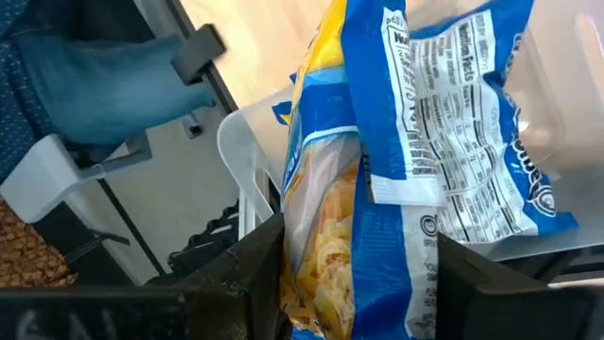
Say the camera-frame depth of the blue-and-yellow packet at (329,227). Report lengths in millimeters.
74 millimeters

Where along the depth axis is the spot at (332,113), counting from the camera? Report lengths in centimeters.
7.8 centimeters

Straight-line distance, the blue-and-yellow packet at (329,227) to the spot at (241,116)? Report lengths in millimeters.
222 millimeters

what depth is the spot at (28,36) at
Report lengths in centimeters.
57.5 centimeters

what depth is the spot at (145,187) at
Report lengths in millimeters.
1546 millimeters

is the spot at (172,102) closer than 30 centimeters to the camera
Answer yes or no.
No

